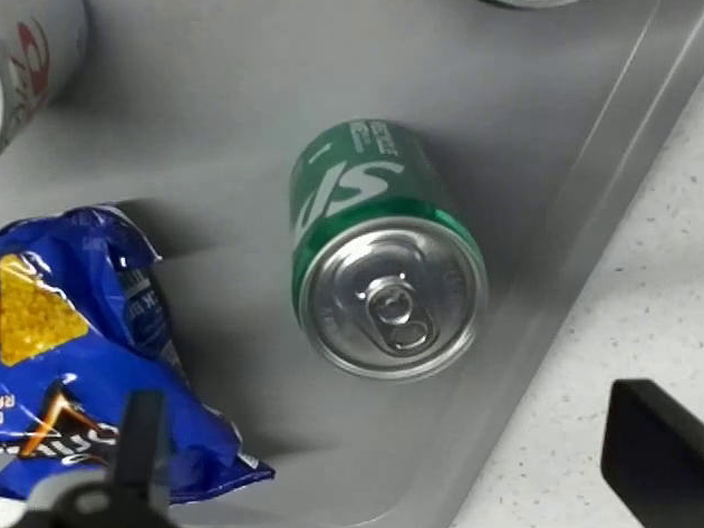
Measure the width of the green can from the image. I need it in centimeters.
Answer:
5.2
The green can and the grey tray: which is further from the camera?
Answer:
grey tray
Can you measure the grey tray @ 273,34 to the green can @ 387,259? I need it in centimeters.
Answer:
12.0
